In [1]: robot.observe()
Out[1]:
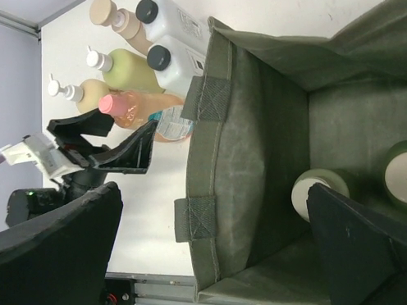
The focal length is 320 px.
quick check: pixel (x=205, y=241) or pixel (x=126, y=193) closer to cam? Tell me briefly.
pixel (x=205, y=241)
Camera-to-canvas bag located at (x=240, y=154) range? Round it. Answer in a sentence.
The camera is 31 cm from the canvas bag located at (x=240, y=154).
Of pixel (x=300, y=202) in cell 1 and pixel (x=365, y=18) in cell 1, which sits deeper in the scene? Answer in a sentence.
Pixel (x=300, y=202) in cell 1 is farther.
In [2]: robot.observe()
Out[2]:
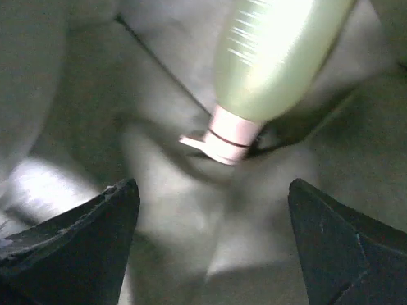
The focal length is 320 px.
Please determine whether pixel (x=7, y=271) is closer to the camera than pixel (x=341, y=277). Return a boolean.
true
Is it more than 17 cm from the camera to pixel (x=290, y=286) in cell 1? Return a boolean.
true
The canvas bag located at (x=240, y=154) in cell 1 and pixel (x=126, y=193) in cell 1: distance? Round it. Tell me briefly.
About 47 cm.
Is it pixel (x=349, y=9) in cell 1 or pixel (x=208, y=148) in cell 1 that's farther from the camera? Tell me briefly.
Probably pixel (x=349, y=9) in cell 1.
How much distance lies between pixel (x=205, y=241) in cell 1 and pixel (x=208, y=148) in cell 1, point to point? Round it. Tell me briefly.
Around 9 cm, point to point.
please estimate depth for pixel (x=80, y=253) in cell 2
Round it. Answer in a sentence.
The depth is 9 cm.
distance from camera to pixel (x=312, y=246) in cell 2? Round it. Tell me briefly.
11 cm or so.
